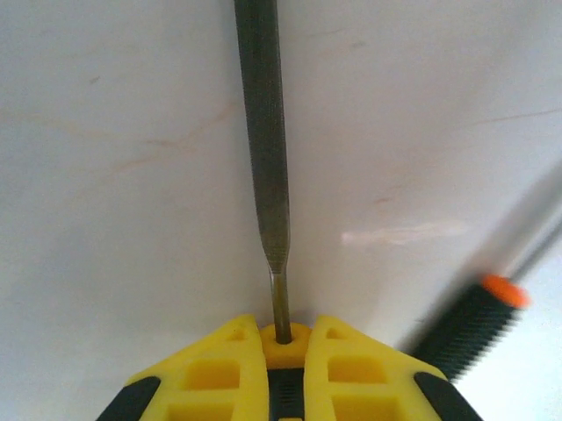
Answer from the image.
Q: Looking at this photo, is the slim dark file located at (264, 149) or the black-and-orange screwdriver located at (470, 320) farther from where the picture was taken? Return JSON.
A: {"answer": "black-and-orange screwdriver"}
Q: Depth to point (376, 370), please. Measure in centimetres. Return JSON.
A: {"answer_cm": 6.7}
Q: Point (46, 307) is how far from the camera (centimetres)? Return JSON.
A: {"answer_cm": 8.7}
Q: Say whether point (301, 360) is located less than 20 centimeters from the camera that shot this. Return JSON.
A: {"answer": true}
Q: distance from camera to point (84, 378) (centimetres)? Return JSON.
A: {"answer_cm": 10.0}
